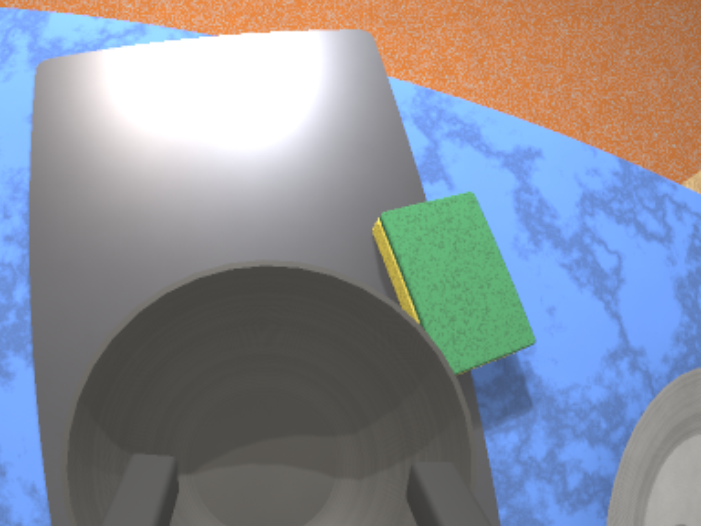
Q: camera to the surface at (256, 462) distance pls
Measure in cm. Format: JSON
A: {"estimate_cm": 28.7}
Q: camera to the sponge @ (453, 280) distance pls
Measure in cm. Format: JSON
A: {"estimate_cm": 32.9}
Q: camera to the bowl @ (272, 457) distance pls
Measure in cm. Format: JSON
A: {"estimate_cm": 29.0}
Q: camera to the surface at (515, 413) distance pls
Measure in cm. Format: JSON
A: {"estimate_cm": 33.7}
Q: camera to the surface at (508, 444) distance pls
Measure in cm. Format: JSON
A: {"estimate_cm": 32.9}
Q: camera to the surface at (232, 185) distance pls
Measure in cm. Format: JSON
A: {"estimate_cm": 34.6}
